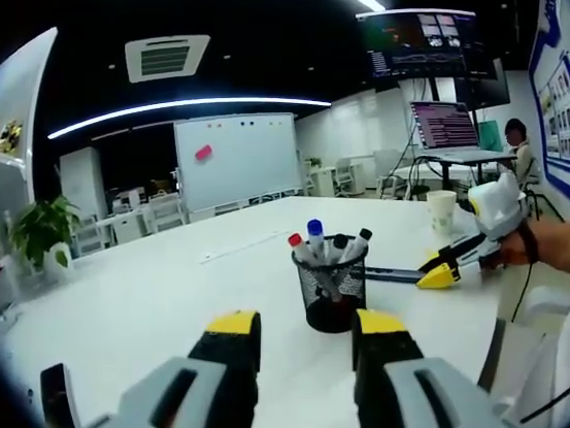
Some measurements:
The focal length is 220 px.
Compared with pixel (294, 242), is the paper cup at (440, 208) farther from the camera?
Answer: yep
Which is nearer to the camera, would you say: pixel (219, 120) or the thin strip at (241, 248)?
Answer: The closer one is the thin strip at (241, 248).
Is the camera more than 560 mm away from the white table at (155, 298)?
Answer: nope
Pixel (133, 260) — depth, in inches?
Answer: It's 24.6 in away.
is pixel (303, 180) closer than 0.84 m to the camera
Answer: nope
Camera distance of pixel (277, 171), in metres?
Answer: Roughly 1.565 m from the viewpoint.
